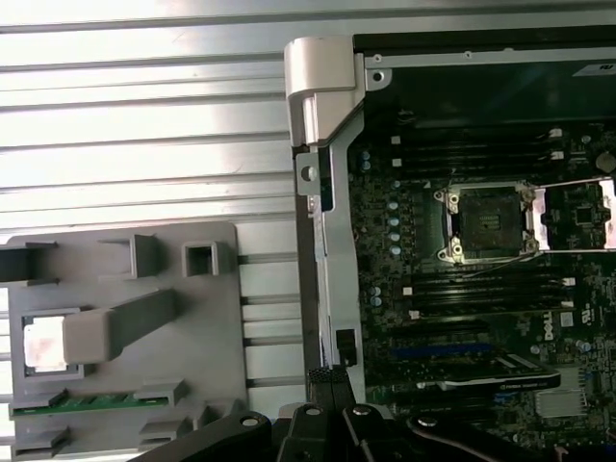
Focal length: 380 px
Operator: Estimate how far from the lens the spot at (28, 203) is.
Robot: 0.369 m
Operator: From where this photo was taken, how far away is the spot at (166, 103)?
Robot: 0.374 m
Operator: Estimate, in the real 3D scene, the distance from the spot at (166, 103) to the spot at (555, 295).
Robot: 0.413 m
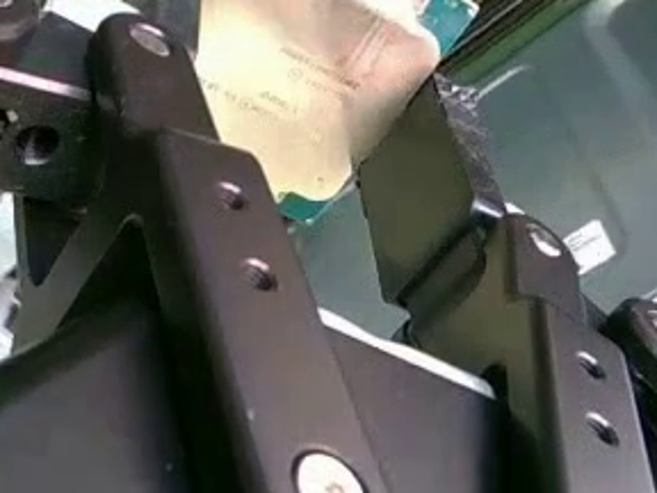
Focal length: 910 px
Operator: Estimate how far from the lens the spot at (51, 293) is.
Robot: 0.097 m
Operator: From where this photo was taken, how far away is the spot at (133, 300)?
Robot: 0.081 m
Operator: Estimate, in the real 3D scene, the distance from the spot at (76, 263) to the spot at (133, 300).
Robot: 0.017 m
